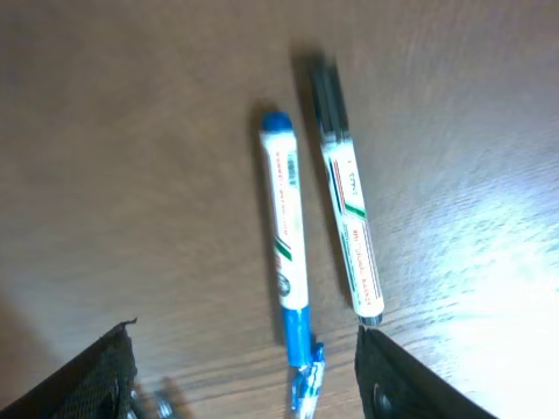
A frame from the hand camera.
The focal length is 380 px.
Where does the pen at <337, 144> sit, left or right, with respect to the gripper? Return JSON. -> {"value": "right"}
What distance is the pen at <337, 144> from the camera at? I need it in inches. Return JSON. -> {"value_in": 7.3}
From what the wrist cam shows, up or down to be dead-on the pen at <337, 144>? Return JSON. -> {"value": "up"}
